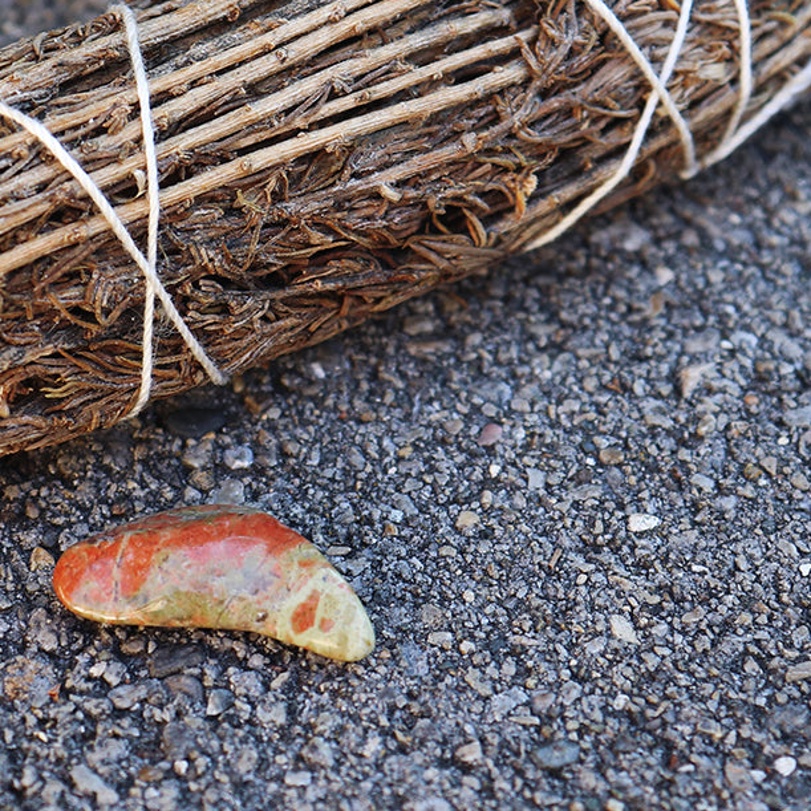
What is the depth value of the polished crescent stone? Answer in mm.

Estimated at 195 millimeters.

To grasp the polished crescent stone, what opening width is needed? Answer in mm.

Close to 10 millimeters.

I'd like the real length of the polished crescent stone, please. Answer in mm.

Somewhere around 26 millimeters.

